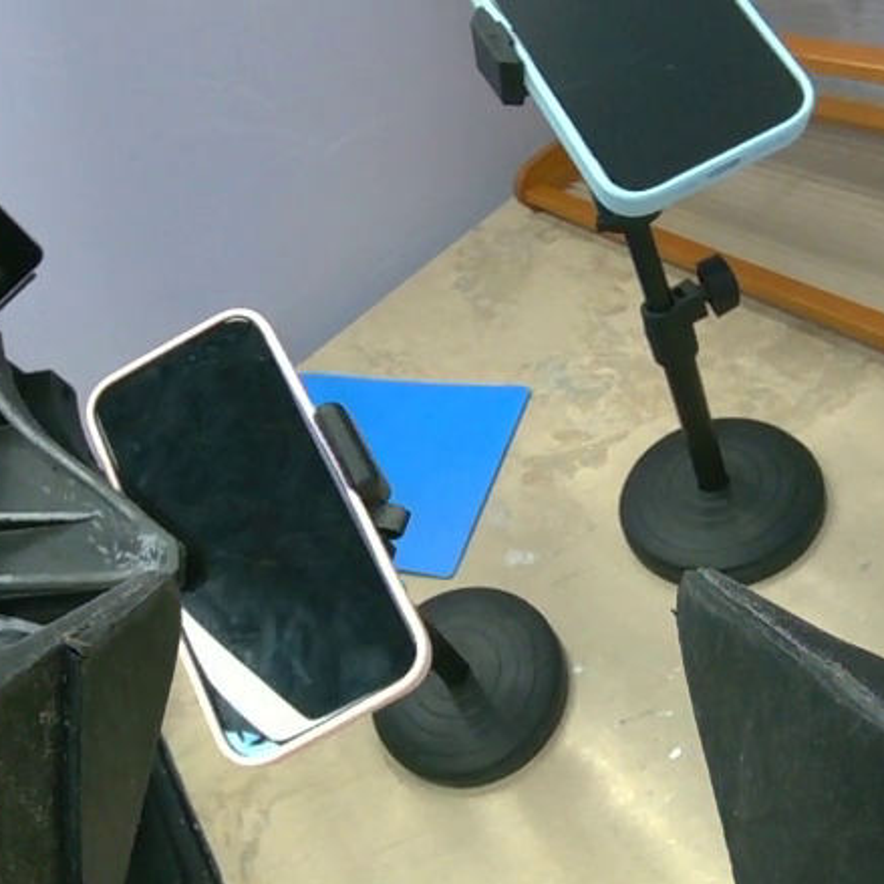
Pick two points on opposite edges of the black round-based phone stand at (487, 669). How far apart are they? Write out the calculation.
Actual span ≈ 11.2 cm
Edge pixels: (440, 784), (518, 596)
Span in the image = √((518 − 440)² + (784 − 596)²) = 204 px
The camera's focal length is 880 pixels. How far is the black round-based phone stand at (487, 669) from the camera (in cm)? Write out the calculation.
Depth = focal length × actual span ÷ span in the image = 880 × 11.2 ÷ 204 = 48.3 cm
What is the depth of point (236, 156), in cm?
66.7
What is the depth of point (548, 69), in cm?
29.0
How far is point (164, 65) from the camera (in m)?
0.612
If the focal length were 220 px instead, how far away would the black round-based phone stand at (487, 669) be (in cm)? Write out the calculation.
Depth = focal length × actual span ÷ span in the image = 220 × 11.2 ÷ 204 = 12.1 cm
